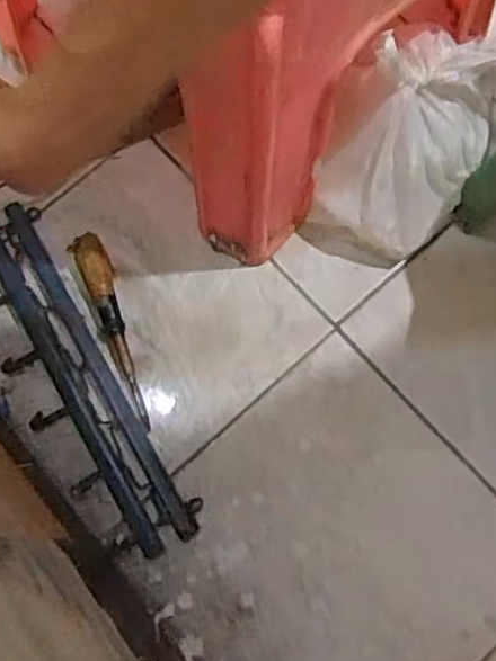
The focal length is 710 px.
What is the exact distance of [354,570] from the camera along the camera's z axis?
2.149 ft

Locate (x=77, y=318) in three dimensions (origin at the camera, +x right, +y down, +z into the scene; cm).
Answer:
(-17.3, -1.3, 71.4)

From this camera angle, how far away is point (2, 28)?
0.755 m

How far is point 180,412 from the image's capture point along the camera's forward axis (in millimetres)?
689

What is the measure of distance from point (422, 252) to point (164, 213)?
26.7 cm

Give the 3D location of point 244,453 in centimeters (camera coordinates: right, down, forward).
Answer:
(-0.4, 11.7, 68.2)

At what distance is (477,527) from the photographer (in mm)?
664

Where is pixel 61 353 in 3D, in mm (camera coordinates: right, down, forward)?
(-186, 22, 703)

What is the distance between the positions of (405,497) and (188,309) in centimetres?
27.5

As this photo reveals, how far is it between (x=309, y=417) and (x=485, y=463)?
0.546ft

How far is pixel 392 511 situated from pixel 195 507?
0.183m

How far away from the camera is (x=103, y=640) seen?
0.440 meters

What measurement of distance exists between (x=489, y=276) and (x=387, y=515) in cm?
25.0

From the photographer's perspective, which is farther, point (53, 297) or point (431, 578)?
point (53, 297)

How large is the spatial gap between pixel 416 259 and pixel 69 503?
1.346 feet

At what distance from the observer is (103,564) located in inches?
25.18

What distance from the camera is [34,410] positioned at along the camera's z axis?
2.235ft

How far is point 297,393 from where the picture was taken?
0.696m

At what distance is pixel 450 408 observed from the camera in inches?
27.15
